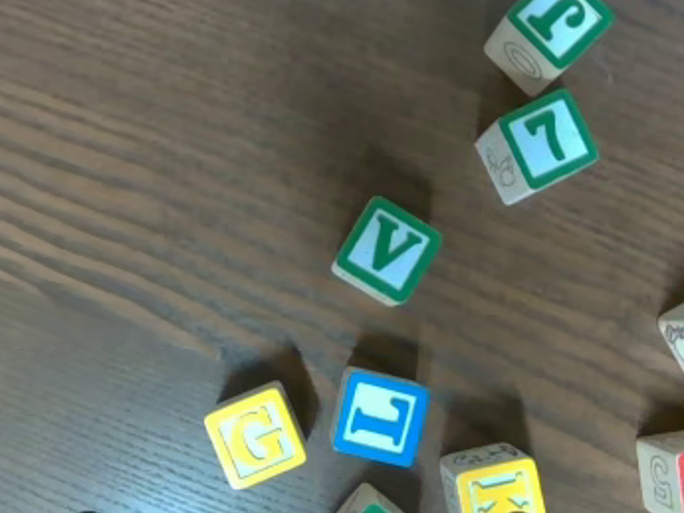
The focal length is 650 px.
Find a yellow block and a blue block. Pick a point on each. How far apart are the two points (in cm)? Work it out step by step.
Yellow block: pixel (254, 430), depth ≈ 23.7 cm
Blue block: pixel (381, 412), depth ≈ 23.7 cm
Difference across the image ≈ 4.7 cm
Depth difference = 23.7 - 23.7 = 0.0 cm
Total distance = √(difference across the image² + depth difference²) = √(4.7² + 0.0²) = 4.7 cm
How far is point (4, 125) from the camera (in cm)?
26.8
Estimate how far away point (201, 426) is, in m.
0.267
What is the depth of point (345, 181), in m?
0.267
